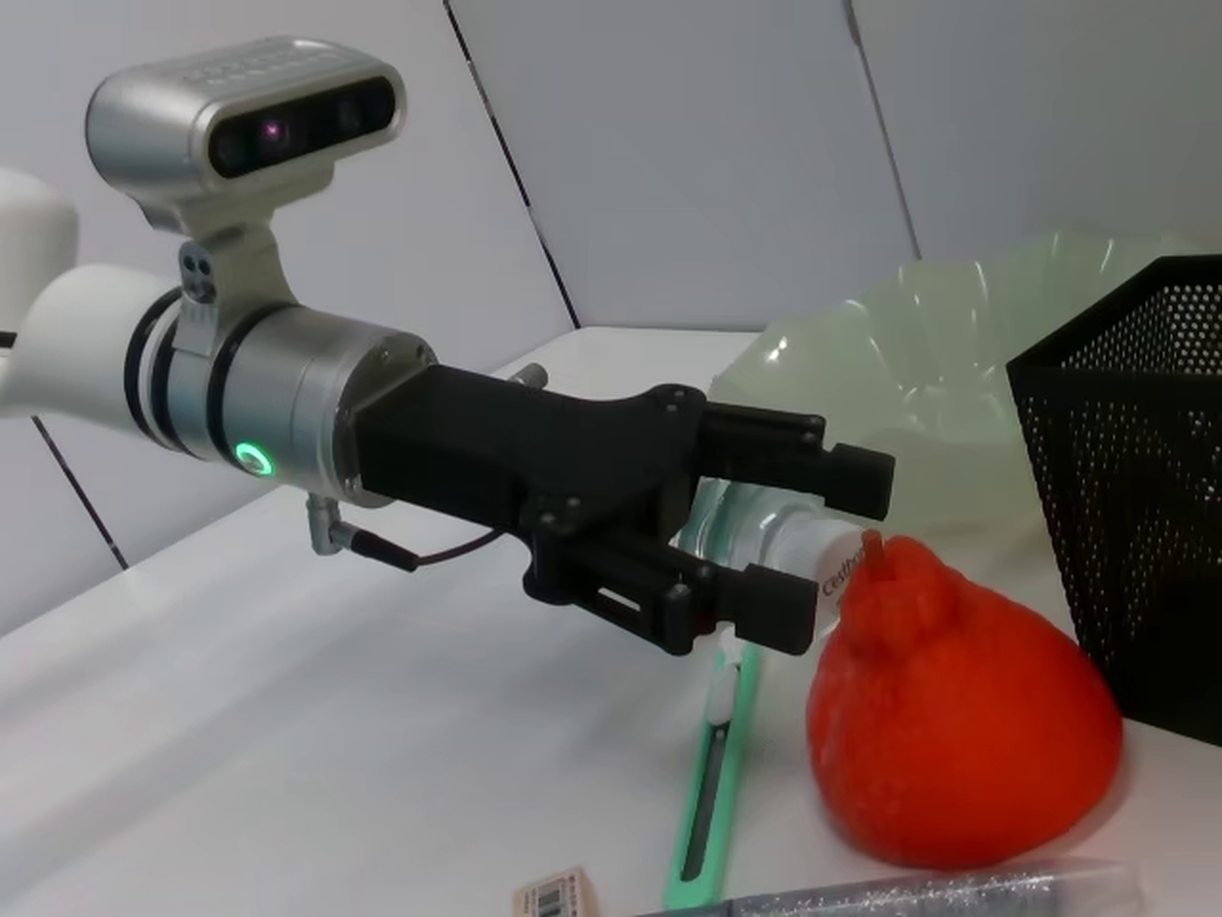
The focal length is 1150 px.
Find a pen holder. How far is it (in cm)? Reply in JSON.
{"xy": [1117, 392], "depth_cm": 27.8}
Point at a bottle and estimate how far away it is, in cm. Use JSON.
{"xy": [739, 524], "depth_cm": 43.2}
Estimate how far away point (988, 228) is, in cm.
59.5
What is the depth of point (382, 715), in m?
0.491
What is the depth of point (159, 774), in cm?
51.7
